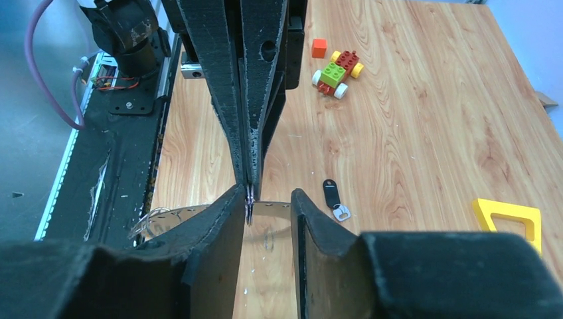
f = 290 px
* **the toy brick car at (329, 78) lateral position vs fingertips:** 91 mm right
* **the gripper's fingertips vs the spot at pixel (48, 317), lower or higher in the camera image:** higher
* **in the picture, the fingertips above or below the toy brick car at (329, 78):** below
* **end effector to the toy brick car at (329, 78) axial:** 333 mm
